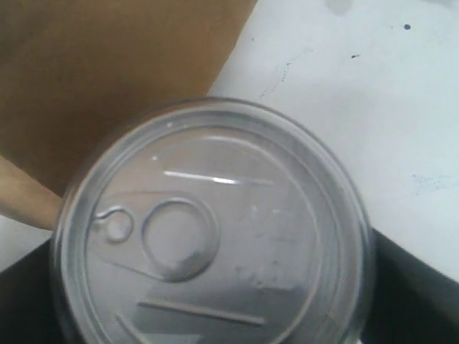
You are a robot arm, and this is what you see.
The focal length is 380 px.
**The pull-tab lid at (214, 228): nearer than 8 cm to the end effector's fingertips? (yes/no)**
Yes.

